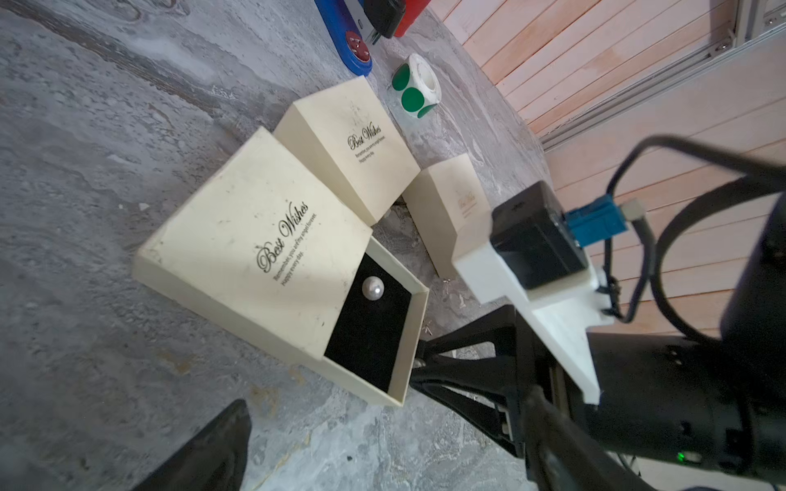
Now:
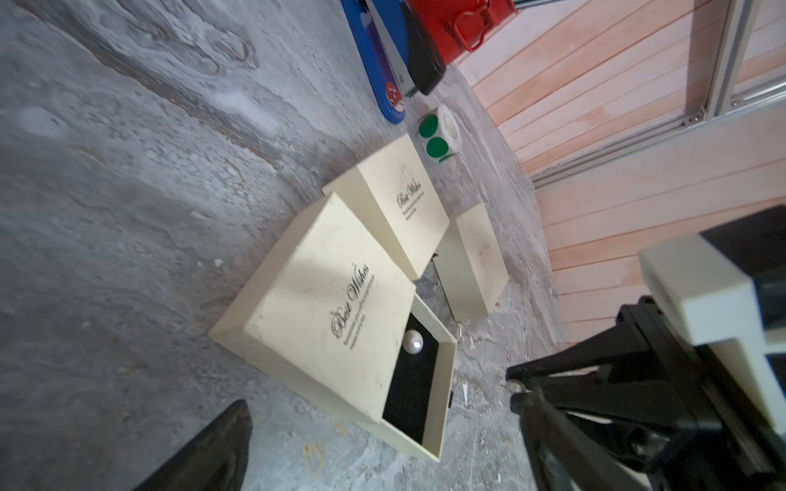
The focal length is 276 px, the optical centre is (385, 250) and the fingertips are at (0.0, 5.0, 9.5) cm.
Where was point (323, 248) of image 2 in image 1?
[246, 181]
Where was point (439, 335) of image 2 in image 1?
[409, 284]
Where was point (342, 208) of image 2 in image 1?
[272, 143]
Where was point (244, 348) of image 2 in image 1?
[156, 281]
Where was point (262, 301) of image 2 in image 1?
[163, 227]
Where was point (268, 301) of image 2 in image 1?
[171, 228]
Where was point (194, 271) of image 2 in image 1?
[114, 213]
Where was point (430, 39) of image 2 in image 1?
out of view
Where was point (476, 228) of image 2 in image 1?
[456, 179]
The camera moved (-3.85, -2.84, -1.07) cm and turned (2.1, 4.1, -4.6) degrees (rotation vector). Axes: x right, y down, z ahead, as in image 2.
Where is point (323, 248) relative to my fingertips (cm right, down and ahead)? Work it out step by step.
Same point in image 1: (246, 181)
Lens distortion: small
Without the rotation = (246, 181) rotated by (-2.1, -4.1, 4.6) degrees = (228, 177)
Disparity in x = 228 - 323 = -95 px
Pixels from centre = 228 - 385 = -157 px
Depth = (focal length · move right - pixels from centre · move ahead) / disparity = (276 · (-3.85) - (-157) · (-1.07)) / (-95) = (-1062.6 - 167.99) / (-95) = -1230.59 / (-95) = 13.0 cm
Right of the camera = (x - centre x) · depth / focal length = (323 - 385) · 13.0 / 276 = -2.9 cm
Down from the camera = (y - centre y) · depth / focal length = (248 - 250) · 13.0 / 276 = -0.1 cm
Offset = (right, down, depth) - fingertips = (-2.9, -0.1, 13.0) - (0.0, 5.0, 9.5) = (-2.9, -5.1, 3.5) cm
Is that point where the fingertips would close? no
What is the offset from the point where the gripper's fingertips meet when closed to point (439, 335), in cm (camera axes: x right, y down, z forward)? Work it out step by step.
Same point in image 1: (409, 284)
Lens distortion: small
Without the rotation = (409, 284) rotated by (-2.1, -4.1, 4.6) degrees = (386, 295)
Disparity in x = 386 - 439 = -53 px
Pixels from centre = 386 - 385 = 1 px
Depth = (focal length · move right - pixels from centre · move ahead) / disparity = (276 · (-3.85) - 1 · (-1.07)) / (-53) = (-1062.6 - (-1.07)) / (-53) = -1061.53 / (-53) = 20.0 cm
Right of the camera ≈ 3.9 cm
Down from the camera ≈ 5.7 cm
Offset = (right, down, depth) - fingertips = (3.9, 5.7, 20.0) - (0.0, 5.0, 9.5) = (3.9, 0.7, 10.5) cm
Is that point where the fingertips would close? no
